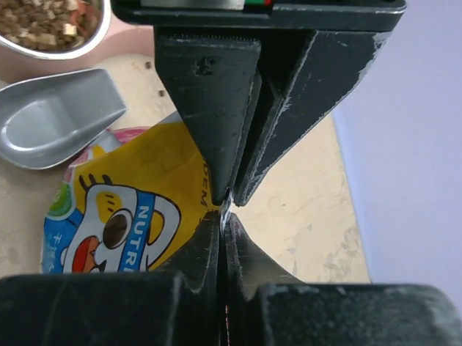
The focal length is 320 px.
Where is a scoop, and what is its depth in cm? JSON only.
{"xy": [49, 113], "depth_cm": 33.7}
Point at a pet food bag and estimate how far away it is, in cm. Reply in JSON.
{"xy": [131, 204], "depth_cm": 19.2}
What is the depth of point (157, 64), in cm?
6.9
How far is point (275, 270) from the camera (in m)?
0.08
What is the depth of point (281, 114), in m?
0.09
